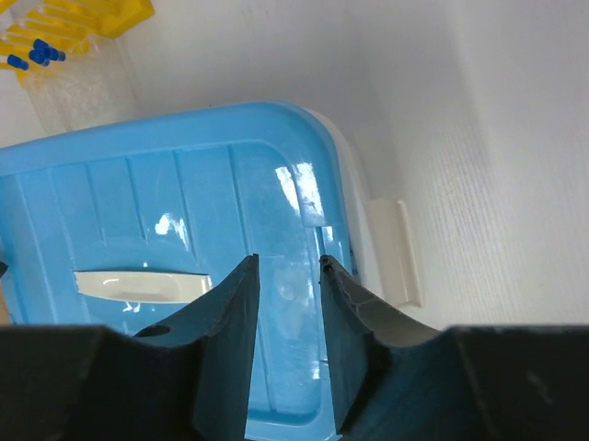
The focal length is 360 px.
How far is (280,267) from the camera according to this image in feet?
0.728

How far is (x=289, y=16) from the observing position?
0.367 m

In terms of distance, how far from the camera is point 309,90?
0.380m

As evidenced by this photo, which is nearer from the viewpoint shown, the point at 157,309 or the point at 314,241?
the point at 314,241

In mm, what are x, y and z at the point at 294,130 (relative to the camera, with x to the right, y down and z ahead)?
(0, -49, 195)

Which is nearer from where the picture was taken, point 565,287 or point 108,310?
point 108,310

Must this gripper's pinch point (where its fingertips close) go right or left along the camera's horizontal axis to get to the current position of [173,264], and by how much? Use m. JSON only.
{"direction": "left", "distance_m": 0.086}

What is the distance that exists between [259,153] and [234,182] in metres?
0.026

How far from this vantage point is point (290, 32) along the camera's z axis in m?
0.371

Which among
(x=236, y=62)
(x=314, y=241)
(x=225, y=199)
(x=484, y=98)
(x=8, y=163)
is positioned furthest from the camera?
(x=236, y=62)

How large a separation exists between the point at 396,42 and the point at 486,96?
0.099 m

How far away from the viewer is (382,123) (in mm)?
365

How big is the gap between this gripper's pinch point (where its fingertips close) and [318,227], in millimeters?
56

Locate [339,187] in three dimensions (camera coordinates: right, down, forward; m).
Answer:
(0.025, -0.019, 0.198)

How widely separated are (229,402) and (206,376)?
23mm

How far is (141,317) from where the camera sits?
28.5 cm

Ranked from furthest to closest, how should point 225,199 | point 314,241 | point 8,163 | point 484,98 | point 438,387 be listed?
point 484,98 → point 8,163 → point 225,199 → point 314,241 → point 438,387

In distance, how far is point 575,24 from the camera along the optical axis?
0.973ft

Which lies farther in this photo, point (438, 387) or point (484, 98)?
point (484, 98)

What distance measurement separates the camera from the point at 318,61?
0.369 meters

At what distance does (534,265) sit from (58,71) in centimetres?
61.8

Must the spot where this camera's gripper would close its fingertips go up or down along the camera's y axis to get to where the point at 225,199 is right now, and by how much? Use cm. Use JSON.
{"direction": "up", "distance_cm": 3.1}

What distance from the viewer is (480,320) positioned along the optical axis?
38.4 cm

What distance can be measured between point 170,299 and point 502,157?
0.321 meters

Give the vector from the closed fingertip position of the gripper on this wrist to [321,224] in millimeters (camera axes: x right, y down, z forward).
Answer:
(17, -15, 50)

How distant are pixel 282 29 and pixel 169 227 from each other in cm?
24.9

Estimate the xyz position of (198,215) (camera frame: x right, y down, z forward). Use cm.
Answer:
(-6.4, -0.4, 24.0)
